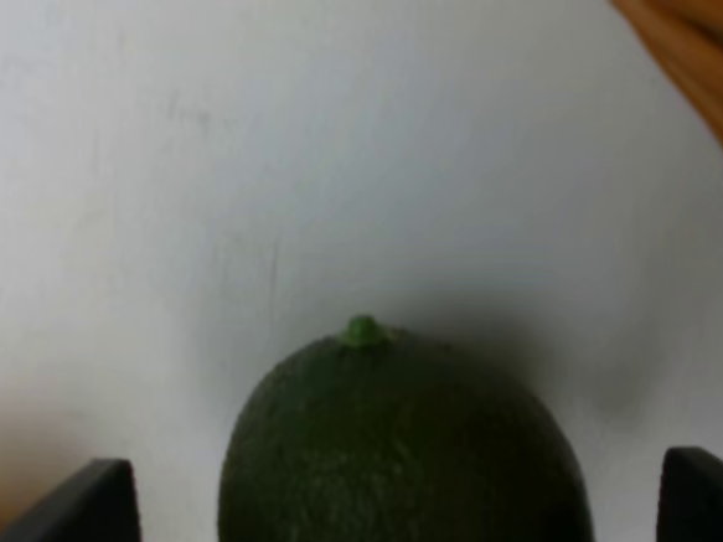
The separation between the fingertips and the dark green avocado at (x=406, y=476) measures 1.0 in.
